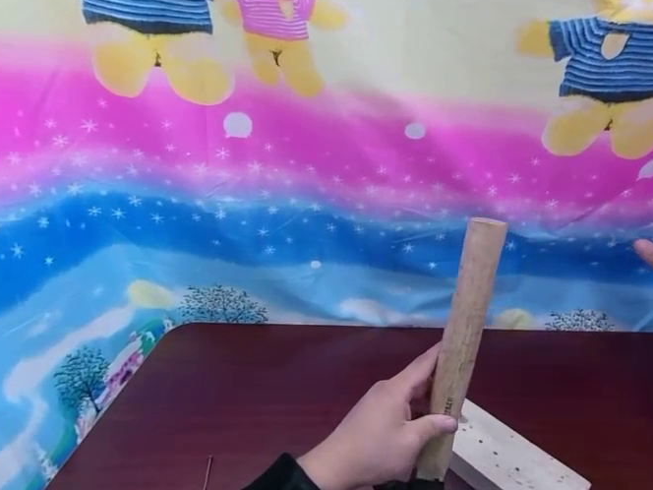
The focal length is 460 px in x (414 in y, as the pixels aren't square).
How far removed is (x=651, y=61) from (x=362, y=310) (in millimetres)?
598

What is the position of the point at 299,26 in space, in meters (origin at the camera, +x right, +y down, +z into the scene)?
(-0.031, -0.284, 0.547)

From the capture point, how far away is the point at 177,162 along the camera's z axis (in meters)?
0.693

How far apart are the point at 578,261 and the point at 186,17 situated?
27.69 inches

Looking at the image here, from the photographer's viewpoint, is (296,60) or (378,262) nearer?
(296,60)

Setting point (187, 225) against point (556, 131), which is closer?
point (556, 131)

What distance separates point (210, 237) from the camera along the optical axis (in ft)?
2.486

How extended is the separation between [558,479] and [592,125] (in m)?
0.479

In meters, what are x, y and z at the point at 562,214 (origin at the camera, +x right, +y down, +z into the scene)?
(0.356, -0.050, 0.653)

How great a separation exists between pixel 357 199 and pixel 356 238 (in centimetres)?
7.7

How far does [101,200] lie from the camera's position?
75.6cm

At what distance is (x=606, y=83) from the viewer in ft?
1.647

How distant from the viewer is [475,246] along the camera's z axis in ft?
1.240

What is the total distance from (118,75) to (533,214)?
0.598 meters

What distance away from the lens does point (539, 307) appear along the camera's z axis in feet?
2.570

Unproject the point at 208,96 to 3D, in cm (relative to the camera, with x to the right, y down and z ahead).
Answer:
(-15.8, -22.6, 67.2)

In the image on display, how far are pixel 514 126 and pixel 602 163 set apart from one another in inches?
5.69

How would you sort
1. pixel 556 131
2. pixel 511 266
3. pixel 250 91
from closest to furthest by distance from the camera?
pixel 556 131
pixel 250 91
pixel 511 266

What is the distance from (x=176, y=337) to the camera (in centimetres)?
91.9

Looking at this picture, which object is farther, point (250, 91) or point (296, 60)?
point (250, 91)

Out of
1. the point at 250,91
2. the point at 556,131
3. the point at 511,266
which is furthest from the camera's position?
the point at 511,266

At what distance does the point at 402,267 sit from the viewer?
2.505 feet

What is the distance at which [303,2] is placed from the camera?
0.534 m
